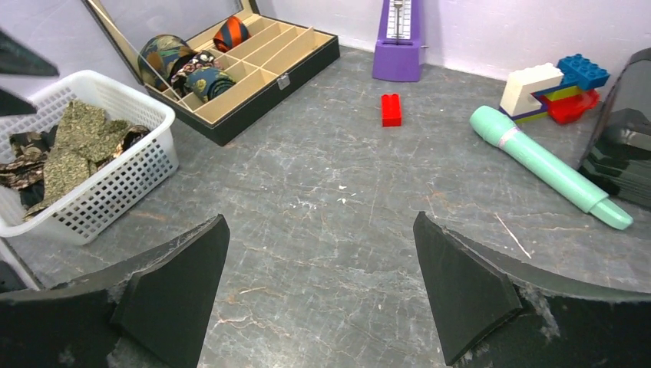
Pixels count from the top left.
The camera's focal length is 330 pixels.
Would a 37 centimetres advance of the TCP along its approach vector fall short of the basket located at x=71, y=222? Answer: No
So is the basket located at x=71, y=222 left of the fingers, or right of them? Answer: To grasp the basket located at x=71, y=222, the jaws have to slide left.
